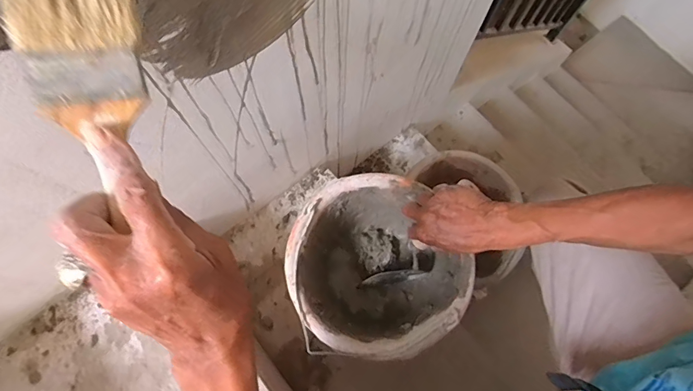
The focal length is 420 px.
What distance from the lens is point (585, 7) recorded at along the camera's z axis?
2.278 metres

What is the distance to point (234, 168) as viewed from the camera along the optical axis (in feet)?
1.854

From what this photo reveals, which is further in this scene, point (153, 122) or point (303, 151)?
point (303, 151)

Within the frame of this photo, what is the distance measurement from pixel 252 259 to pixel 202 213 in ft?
0.478

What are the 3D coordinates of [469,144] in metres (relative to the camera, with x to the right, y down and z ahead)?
(0.343, -0.144, 1.159)

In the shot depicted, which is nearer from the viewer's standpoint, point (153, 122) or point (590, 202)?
point (153, 122)

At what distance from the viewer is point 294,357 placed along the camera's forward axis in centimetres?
66.9

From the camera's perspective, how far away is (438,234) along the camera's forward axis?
516 mm

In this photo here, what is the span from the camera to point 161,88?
1.203ft

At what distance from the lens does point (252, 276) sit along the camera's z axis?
70.6 cm

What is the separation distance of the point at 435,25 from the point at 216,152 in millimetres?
389

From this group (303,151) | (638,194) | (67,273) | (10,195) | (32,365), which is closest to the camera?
(67,273)

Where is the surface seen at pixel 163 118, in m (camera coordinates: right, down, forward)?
(-0.177, -0.074, 0.401)

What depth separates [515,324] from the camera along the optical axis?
739 mm

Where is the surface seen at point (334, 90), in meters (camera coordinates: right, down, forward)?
(-0.017, -0.147, 0.582)

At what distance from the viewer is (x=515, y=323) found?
74.2 cm

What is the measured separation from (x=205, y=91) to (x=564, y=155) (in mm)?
1327

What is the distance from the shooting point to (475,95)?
133.6 centimetres

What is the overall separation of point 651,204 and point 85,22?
1.602 ft

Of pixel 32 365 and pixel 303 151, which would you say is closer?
pixel 32 365

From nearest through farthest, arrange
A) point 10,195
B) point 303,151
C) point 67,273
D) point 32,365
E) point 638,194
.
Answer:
point 67,273
point 10,195
point 638,194
point 32,365
point 303,151

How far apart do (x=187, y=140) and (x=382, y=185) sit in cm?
27.5

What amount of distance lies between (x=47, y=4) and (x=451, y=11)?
563 mm
